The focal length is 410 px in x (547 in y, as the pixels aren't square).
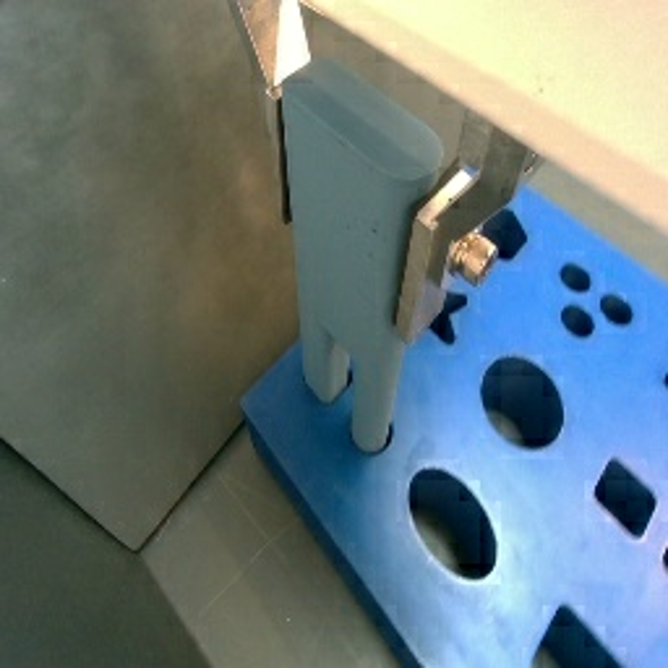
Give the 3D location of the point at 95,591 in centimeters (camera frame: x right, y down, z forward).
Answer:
(-10.6, 8.8, 18.6)

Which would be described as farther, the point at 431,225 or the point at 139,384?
the point at 139,384

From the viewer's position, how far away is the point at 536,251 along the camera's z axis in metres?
0.266

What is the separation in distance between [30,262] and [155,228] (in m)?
0.063

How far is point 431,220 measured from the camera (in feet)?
0.351

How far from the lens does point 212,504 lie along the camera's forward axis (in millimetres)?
254

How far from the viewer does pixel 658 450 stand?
0.206 meters

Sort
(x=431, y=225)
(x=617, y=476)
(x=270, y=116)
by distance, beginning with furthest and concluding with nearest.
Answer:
(x=617, y=476) > (x=270, y=116) > (x=431, y=225)

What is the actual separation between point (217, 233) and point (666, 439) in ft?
0.868

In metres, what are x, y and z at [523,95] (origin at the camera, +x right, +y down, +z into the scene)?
(0.032, -0.029, 0.065)

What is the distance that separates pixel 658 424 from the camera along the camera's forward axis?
8.34 inches

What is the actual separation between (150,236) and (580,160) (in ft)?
0.741

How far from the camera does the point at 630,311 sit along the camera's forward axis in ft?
0.801

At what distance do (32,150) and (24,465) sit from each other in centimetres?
12.2

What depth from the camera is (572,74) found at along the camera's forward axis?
6.3cm

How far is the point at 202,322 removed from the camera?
10.11 inches

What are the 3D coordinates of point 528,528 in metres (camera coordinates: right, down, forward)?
(0.096, 0.068, 0.192)

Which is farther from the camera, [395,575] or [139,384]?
[139,384]

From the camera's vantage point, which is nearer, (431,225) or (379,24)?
(379,24)

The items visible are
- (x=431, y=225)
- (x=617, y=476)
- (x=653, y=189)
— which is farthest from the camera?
(x=617, y=476)

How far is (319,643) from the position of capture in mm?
219

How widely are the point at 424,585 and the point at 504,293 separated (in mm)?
142

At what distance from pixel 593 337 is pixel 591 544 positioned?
0.092 metres
